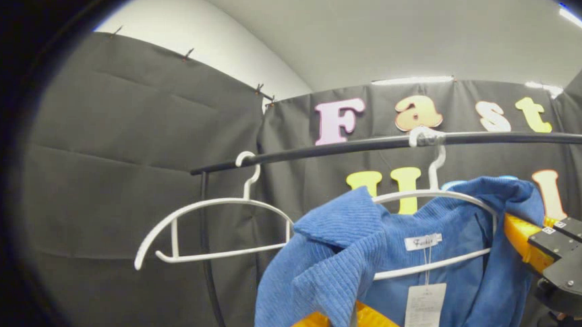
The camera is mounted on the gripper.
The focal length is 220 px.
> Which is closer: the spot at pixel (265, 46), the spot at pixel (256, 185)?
The spot at pixel (256, 185)
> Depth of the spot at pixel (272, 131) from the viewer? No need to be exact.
About 130 cm
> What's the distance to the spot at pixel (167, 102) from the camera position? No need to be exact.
About 91 cm
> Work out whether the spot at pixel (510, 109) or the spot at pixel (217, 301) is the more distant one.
The spot at pixel (510, 109)
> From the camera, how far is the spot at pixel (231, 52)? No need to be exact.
About 157 cm
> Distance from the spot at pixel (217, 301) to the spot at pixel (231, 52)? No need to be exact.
About 188 cm
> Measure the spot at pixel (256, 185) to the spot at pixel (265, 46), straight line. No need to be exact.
About 178 cm
